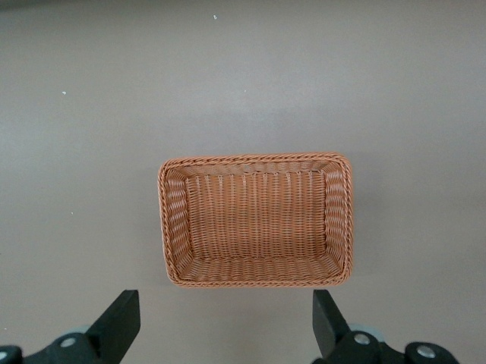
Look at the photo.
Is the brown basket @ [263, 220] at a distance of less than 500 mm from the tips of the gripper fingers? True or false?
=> True.
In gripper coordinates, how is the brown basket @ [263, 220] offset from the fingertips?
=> Right by 46 mm, down by 44 mm, forward by 418 mm.
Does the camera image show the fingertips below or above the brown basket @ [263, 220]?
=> Below.
